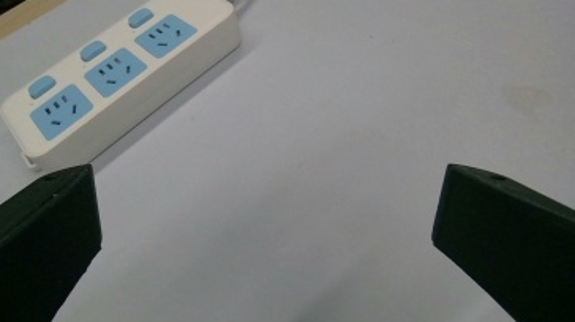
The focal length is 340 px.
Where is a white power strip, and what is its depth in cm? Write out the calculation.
Position in the image: (70, 112)
Edge pixels: (21, 148), (228, 2)
Apparent size = sqrt((228 - 21)**2 + (148 - 2)**2) = 253 px
Physical size ~ 16.3 cm
Depth = focal length * physical size / apparent size = 340 * 16.3 / 253 = 21.9 cm
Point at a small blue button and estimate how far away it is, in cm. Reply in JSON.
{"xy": [45, 82], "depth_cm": 22.8}
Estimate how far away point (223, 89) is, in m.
0.237
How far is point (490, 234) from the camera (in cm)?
7.6
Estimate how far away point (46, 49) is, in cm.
30.6
